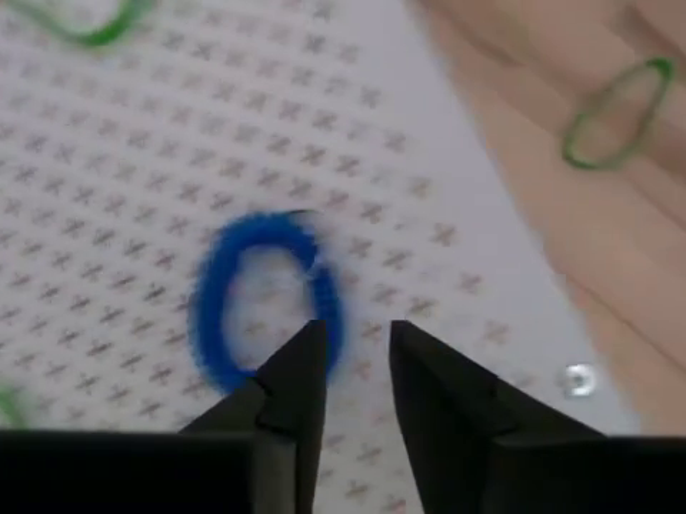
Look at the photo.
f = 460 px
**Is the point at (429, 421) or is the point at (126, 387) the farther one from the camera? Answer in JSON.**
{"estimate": "point at (126, 387)"}

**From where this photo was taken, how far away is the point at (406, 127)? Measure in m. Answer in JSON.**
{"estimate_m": 0.145}

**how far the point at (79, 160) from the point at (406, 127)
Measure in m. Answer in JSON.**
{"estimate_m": 0.106}

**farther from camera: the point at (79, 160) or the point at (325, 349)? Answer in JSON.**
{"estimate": "point at (79, 160)"}

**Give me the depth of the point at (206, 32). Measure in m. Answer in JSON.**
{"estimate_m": 0.150}

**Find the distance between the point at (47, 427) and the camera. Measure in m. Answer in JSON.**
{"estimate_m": 0.138}

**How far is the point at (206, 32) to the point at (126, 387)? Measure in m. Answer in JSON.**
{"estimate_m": 0.116}

